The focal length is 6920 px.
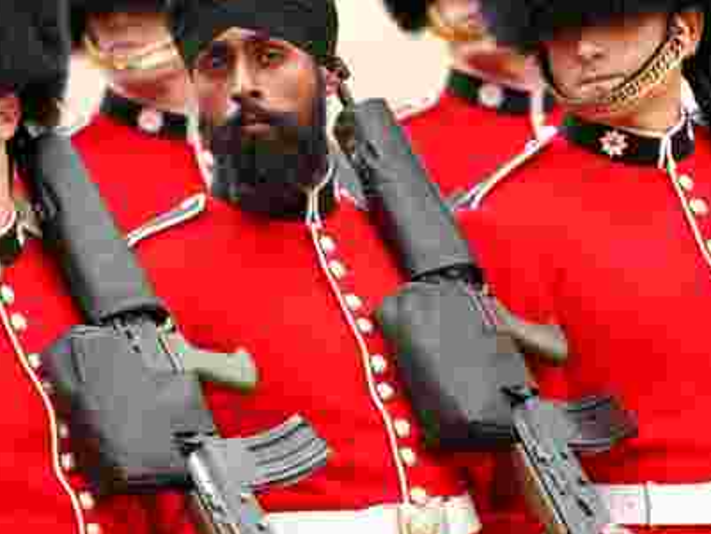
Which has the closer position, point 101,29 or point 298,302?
point 298,302

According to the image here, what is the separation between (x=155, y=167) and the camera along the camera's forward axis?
1125 centimetres

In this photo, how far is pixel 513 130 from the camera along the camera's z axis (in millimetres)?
11645

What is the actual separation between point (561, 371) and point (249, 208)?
24.8 inches

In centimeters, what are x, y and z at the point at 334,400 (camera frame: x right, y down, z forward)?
(-3, 17, 871)

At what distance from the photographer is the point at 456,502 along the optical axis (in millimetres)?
8820

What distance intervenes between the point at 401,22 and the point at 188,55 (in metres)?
3.47

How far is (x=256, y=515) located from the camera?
8097 mm

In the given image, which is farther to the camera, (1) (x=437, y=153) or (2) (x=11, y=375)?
(1) (x=437, y=153)

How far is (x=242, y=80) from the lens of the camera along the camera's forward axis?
870 centimetres

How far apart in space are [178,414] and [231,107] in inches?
26.6

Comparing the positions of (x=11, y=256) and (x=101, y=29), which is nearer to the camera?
(x=11, y=256)

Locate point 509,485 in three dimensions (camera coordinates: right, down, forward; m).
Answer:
(0.20, 0.28, 8.93)

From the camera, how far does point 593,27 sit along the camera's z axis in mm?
9769

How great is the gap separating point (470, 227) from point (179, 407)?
3.98 feet

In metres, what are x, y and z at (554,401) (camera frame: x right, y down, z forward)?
(0.25, 0.17, 8.88)

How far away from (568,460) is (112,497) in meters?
0.72

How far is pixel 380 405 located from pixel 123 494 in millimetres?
664

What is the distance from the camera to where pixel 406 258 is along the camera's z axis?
8940 millimetres

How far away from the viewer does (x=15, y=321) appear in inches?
327

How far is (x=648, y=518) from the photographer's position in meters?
9.18
